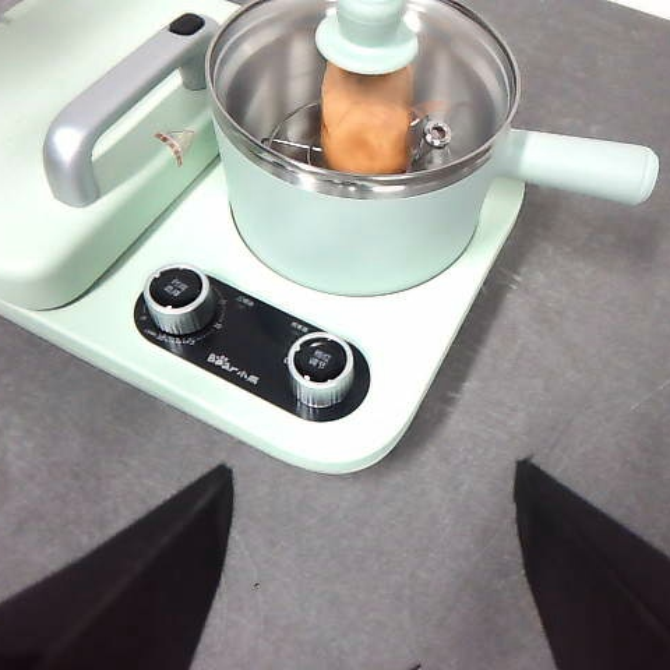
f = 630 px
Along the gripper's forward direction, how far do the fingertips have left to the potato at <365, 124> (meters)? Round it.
0.23 meters
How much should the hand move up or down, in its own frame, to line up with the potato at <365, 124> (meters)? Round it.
0.05 meters up
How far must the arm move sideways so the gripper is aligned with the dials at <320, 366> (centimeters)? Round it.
3 centimeters to the left
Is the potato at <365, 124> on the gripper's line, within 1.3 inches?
nope
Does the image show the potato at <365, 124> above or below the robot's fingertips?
above
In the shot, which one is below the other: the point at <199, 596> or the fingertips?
the point at <199, 596>
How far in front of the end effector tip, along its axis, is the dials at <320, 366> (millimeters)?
181 millimeters
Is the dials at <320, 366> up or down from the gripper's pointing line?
down
